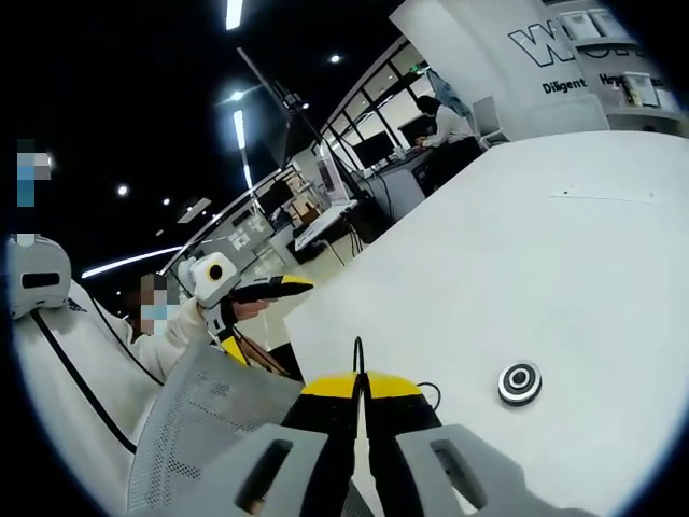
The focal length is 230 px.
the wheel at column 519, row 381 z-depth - 0.5 feet
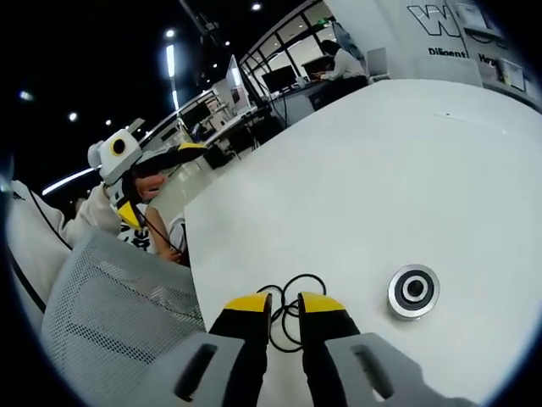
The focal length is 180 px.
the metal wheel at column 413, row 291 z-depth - 0.3 feet
